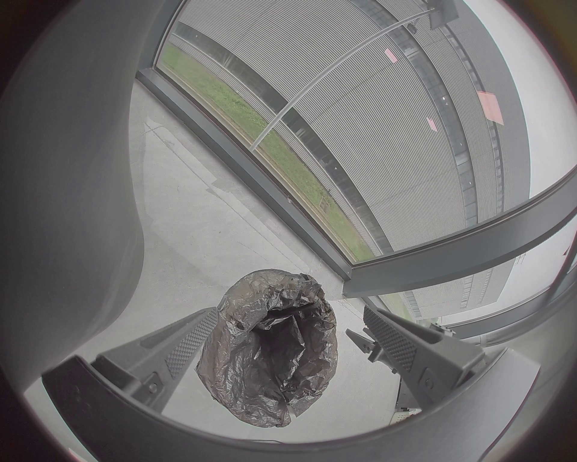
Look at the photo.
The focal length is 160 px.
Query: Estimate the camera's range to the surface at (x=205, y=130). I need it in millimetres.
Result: 445 millimetres or so.
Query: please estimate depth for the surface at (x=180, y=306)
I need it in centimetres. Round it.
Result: About 30 centimetres from the camera.
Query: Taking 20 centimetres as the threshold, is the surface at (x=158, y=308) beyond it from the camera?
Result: yes
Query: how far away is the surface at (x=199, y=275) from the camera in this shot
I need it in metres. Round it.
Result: Somewhere near 0.36 metres.
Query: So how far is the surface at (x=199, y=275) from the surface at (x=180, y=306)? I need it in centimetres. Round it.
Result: Close to 9 centimetres.
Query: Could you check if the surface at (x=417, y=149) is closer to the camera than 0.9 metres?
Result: yes
